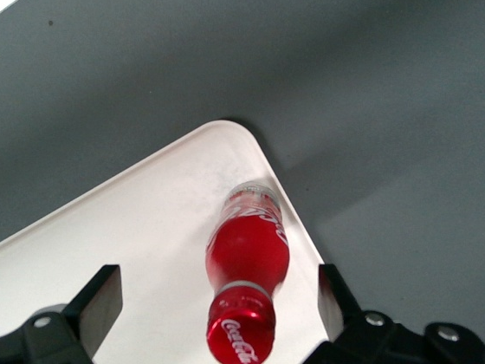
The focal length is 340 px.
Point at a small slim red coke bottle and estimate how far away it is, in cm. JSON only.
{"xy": [248, 287], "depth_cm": 14.4}
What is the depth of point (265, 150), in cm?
29.9
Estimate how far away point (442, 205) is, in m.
0.298
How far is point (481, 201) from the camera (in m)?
0.296
